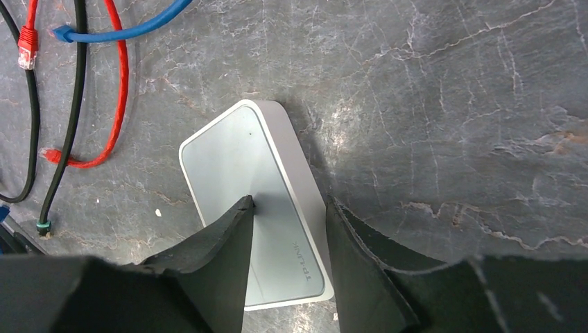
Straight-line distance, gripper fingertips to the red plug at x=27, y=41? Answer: The red plug at x=27, y=41 is 0.339 m away.
